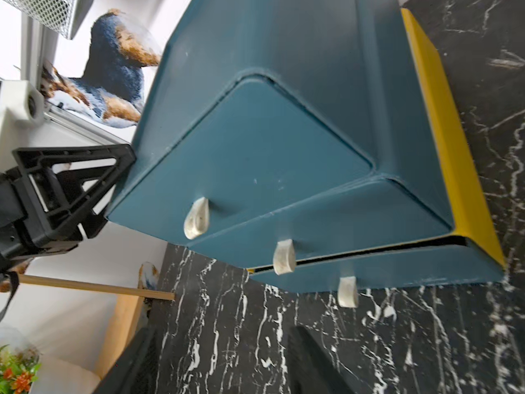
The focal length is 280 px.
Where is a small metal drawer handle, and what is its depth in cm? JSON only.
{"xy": [197, 221], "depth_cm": 15.6}
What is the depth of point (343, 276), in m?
0.235
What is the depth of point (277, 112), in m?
0.106
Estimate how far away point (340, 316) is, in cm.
26.8
